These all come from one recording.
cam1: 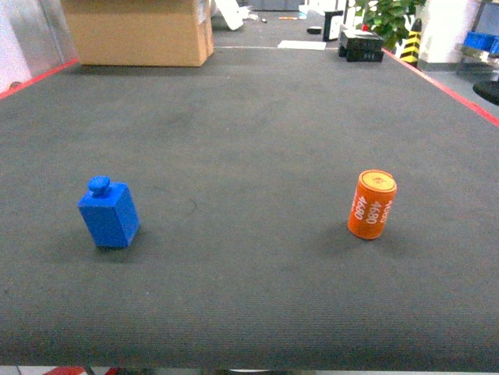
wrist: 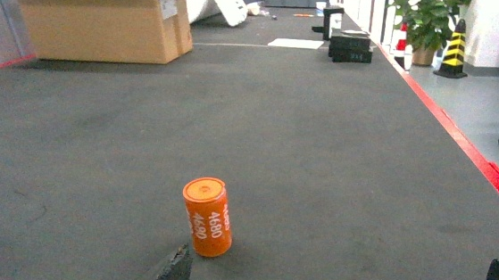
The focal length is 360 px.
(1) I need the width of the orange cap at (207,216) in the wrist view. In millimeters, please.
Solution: 41 mm
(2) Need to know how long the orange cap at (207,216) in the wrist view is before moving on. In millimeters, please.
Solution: 91 mm
